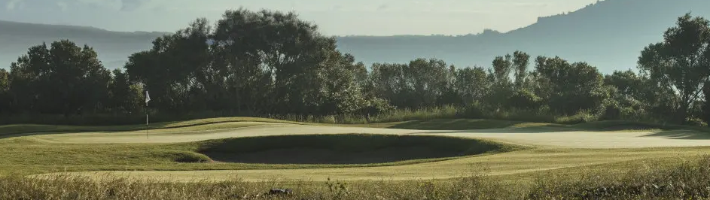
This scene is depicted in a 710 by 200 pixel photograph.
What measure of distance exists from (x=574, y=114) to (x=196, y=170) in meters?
41.0

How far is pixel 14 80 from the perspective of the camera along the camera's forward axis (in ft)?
233

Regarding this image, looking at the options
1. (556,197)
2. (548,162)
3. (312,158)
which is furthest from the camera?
(312,158)

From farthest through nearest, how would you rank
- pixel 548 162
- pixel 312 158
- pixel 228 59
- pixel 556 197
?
pixel 228 59 > pixel 312 158 > pixel 548 162 > pixel 556 197

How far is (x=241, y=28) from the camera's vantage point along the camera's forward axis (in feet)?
233

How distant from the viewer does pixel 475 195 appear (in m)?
19.4

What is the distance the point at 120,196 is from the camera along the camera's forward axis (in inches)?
816

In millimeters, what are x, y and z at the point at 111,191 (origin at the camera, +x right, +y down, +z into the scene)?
(-4879, 1837, 21195)

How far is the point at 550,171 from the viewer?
24.7 m

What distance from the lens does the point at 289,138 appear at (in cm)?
3880

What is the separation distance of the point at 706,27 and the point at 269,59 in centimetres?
2884

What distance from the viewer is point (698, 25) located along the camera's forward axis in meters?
61.3

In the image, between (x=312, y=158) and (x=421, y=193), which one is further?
(x=312, y=158)

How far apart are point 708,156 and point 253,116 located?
44398 millimetres

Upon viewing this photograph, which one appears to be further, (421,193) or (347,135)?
(347,135)

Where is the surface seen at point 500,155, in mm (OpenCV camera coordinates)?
(4539, 1727, 32691)

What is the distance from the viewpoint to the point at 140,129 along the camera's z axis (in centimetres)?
4906

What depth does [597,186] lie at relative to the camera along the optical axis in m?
20.4

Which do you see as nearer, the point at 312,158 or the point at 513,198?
the point at 513,198

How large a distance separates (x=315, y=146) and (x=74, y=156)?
32.2 feet

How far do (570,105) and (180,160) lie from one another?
3867 cm

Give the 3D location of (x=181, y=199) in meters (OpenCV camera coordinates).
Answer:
(-3.29, 1.89, 19.94)

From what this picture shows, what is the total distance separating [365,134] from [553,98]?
31.7 meters
